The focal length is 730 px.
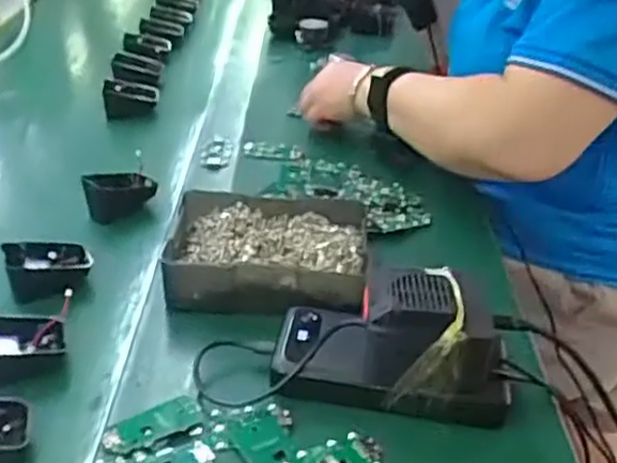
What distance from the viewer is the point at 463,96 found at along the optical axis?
67.6 cm

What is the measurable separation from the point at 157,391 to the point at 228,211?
0.610 feet

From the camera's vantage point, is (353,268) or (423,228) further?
(423,228)

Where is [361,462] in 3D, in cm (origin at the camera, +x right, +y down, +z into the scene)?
(3.2, 14.0, 43.8)

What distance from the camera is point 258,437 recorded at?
17.56 inches

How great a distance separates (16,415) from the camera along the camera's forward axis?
17.79 inches

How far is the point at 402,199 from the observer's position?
71.1cm

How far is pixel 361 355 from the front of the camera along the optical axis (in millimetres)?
459

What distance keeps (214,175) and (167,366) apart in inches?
11.61

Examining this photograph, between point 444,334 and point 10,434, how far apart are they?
279 mm

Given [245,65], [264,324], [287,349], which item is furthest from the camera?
[245,65]

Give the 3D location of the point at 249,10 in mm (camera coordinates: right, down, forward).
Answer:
(-98, -364, 1205)

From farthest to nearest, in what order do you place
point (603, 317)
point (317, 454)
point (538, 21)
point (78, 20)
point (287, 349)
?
point (78, 20) → point (603, 317) → point (538, 21) → point (287, 349) → point (317, 454)

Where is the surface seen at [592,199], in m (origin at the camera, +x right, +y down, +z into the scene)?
(0.279, -0.031, 0.731)

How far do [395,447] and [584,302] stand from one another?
380mm

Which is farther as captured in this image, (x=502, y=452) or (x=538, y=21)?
(x=538, y=21)

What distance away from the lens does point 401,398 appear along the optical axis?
1.533ft

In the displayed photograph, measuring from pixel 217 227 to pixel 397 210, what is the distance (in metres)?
0.18

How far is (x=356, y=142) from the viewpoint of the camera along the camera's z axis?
0.83m

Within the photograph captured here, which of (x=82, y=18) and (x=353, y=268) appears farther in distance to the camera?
(x=82, y=18)

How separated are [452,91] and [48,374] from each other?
42.9 cm

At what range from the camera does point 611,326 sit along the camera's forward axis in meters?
0.80

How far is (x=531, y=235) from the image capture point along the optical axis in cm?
76.2
